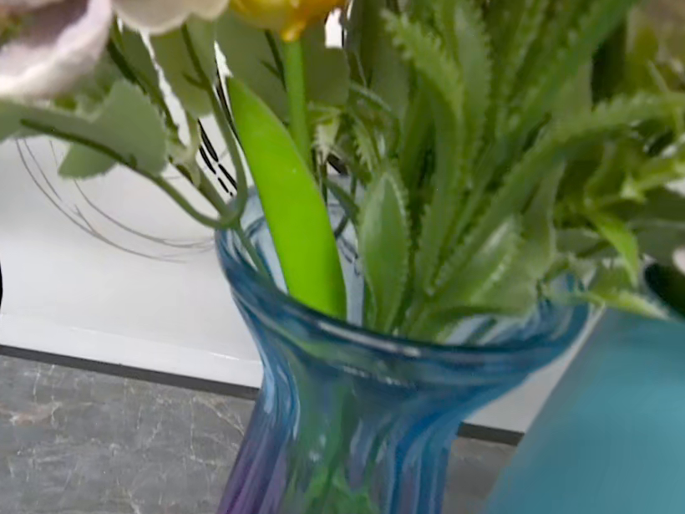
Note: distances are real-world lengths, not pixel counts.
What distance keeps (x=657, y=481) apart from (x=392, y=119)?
0.118 meters

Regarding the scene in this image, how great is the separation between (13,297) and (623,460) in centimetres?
44.8

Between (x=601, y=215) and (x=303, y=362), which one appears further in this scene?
(x=303, y=362)

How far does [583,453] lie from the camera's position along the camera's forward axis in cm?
17.7

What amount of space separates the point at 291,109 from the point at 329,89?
10 mm

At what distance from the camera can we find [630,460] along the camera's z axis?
0.541 feet

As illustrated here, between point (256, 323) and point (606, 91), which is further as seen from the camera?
point (256, 323)

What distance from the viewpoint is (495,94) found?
0.107 metres

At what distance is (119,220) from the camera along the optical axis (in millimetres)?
415

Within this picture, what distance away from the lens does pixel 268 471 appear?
184 mm

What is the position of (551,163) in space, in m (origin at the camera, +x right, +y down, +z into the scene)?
(0.037, -0.015, 0.111)

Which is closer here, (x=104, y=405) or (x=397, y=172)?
(x=397, y=172)

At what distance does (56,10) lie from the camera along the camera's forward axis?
8.7cm

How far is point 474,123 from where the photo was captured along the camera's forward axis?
109 millimetres

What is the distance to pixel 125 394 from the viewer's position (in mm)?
400

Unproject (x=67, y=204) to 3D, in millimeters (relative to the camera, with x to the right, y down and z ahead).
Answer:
(-212, -37, 411)

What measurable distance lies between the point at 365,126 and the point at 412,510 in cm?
11.4

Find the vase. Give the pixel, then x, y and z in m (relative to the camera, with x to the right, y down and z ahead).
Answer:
[316, 502], at (-0.009, 0.075, 0.176)
